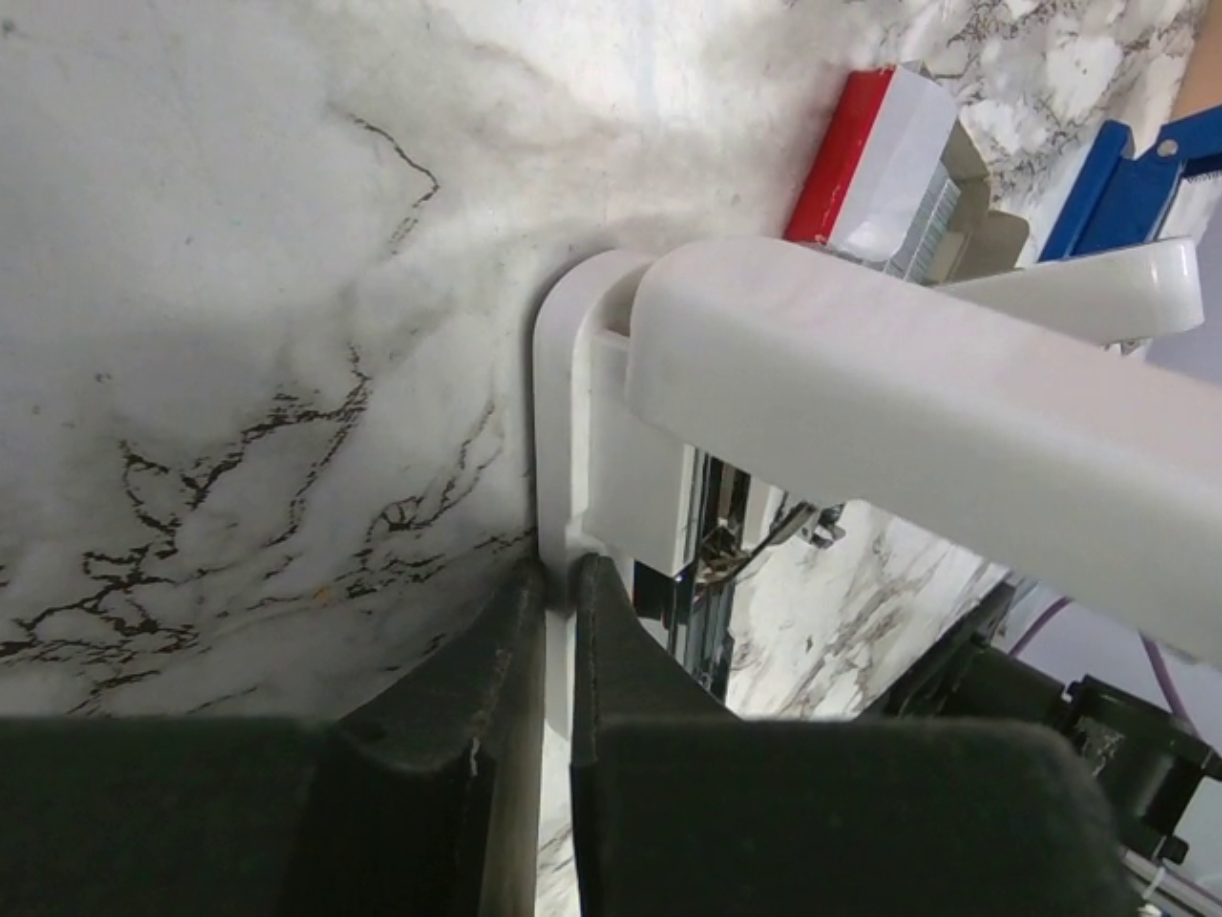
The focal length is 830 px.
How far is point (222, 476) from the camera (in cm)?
9.8
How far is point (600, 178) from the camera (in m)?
0.123
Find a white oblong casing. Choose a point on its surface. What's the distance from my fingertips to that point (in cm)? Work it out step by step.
Where the fingertips would meet: pixel (562, 573), depth ≈ 14.9 cm
White oblong casing: pixel (1188, 505), depth ≈ 8.0 cm
Forward = object depth - fingertip depth = 8.0 - 14.9 = -6.9 cm
Right of the fingertips ≈ 6.4 cm
Down from the fingertips ≈ -1.5 cm
Straight-line distance = √(forward² + right² + down²) = √((-6.9)² + 6.4² + (-1.5)²) = 9.5 cm
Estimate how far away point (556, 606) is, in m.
0.125
